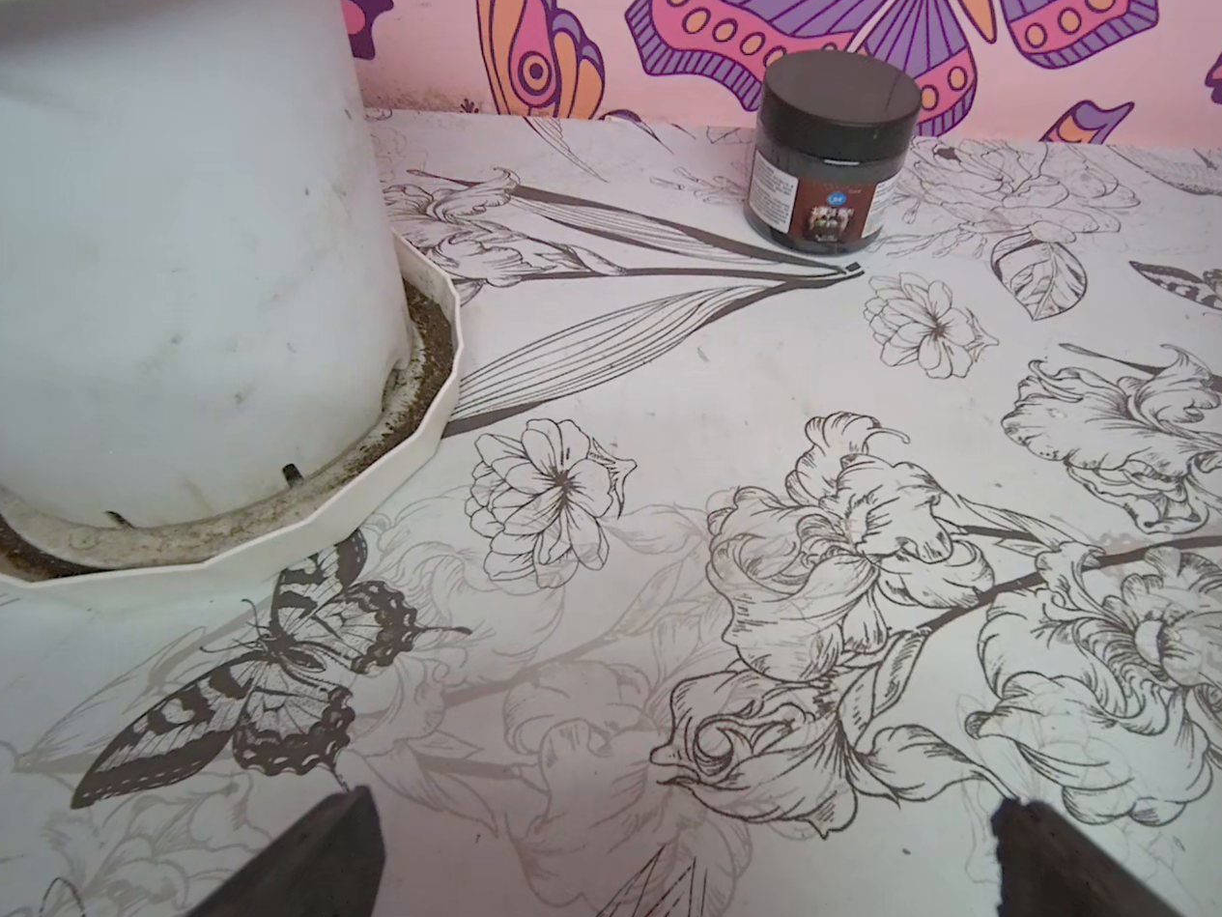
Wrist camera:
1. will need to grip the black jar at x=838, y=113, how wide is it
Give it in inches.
A grasp on the black jar at x=838, y=113 requires a jaw opening of about 2.5 inches.
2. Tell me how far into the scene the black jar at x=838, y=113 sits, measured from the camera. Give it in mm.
The range from the camera to the black jar at x=838, y=113 is 264 millimetres.
